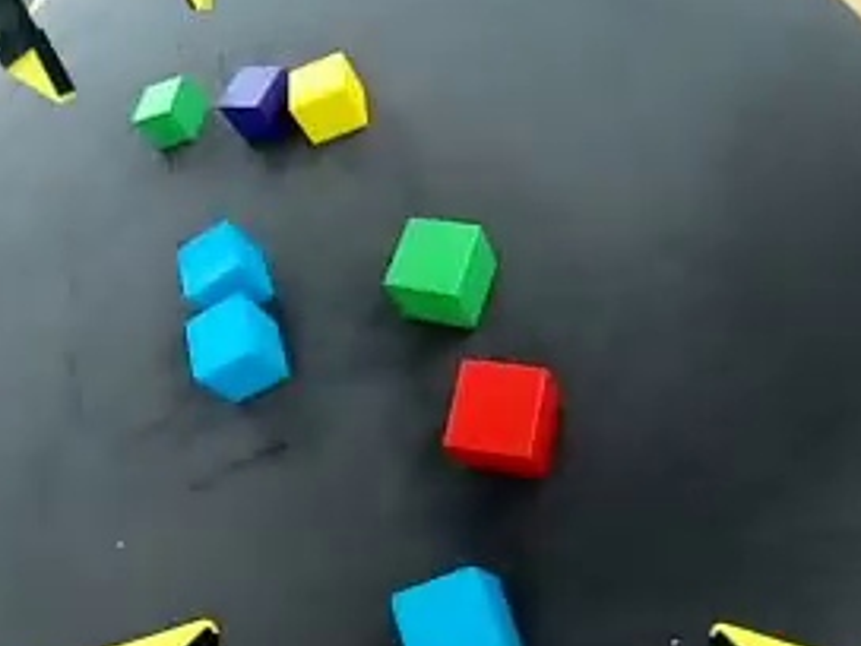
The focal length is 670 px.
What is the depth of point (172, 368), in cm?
30.0
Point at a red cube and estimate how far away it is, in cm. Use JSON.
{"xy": [504, 400], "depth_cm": 21.6}
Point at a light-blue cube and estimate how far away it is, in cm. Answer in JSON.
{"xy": [454, 622], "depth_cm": 19.5}
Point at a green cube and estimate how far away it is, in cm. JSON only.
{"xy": [441, 267], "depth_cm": 24.1}
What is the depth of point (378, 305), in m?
0.279
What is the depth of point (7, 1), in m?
0.244
